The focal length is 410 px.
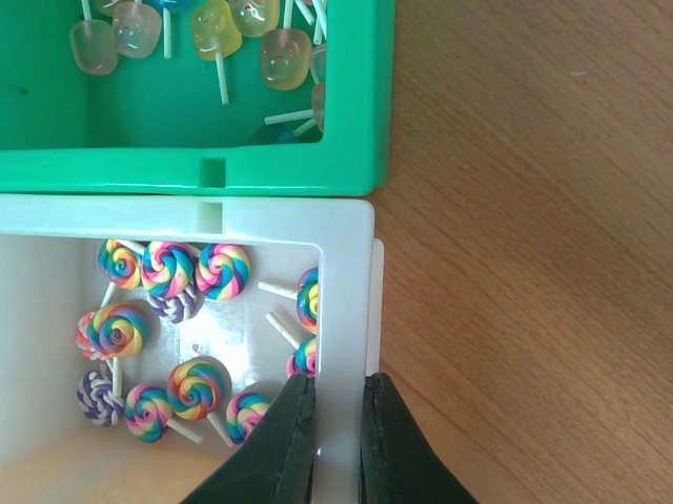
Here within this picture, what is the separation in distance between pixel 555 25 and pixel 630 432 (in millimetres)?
141

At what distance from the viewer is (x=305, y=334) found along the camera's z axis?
0.16 m

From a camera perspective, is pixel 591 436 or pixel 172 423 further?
pixel 172 423

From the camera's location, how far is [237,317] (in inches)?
6.72

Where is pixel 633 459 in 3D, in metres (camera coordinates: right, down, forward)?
(0.100, 0.070, 0.138)

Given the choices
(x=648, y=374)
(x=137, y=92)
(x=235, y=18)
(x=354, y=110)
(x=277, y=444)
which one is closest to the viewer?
(x=277, y=444)

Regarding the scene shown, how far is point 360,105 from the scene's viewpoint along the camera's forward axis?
84 millimetres

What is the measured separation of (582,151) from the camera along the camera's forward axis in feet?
0.45

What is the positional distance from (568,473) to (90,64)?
0.25 meters

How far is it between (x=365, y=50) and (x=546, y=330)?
114 mm

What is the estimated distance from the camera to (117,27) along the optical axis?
0.17 m

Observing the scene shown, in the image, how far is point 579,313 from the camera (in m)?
0.14

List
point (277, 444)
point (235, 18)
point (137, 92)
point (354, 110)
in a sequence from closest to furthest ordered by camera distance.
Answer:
point (277, 444), point (354, 110), point (235, 18), point (137, 92)

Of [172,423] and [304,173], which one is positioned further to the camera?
[172,423]

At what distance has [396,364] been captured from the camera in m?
0.16

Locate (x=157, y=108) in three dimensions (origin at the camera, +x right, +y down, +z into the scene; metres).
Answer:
(-0.080, -0.064, 0.182)

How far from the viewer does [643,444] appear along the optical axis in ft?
0.45

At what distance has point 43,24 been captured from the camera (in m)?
0.17

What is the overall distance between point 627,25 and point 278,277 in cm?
14.9

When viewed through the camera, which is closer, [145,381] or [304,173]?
[304,173]

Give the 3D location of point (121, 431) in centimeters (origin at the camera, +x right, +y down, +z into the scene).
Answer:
(-10.0, 8.3, 18.9)

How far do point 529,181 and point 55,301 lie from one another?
0.20 m

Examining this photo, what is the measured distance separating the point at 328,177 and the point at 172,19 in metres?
0.14
